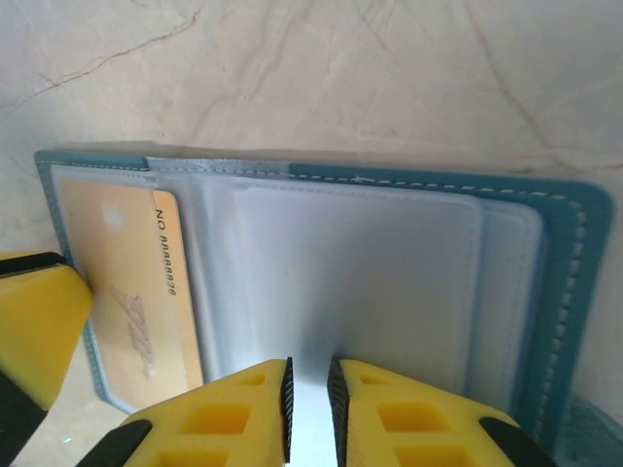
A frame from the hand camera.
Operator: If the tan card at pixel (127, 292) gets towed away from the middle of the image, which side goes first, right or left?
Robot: Left
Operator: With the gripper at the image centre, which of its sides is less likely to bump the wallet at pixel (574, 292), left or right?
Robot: Left
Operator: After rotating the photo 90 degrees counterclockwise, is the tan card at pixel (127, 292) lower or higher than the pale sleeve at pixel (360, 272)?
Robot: Lower
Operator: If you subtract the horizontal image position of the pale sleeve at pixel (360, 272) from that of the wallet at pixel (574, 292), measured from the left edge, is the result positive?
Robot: Yes
